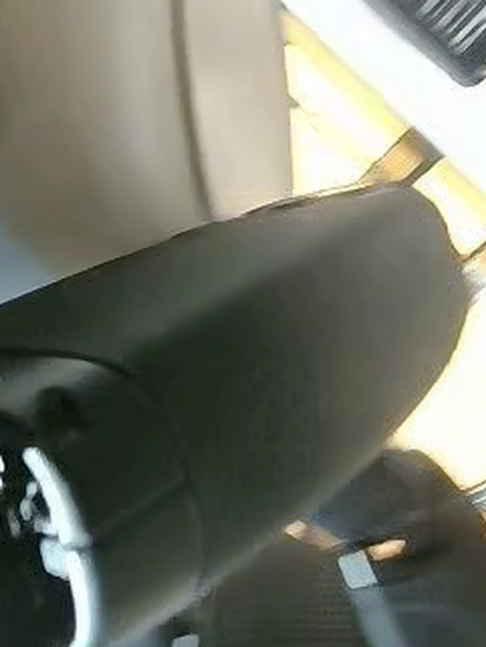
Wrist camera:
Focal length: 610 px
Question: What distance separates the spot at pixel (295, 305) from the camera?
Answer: 7.5 centimeters

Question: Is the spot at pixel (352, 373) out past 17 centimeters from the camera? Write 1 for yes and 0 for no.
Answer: 0

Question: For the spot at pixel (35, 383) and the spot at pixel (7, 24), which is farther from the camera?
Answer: the spot at pixel (7, 24)

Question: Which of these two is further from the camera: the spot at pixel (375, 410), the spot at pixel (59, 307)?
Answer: the spot at pixel (375, 410)

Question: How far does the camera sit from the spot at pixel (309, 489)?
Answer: 7.6 centimeters

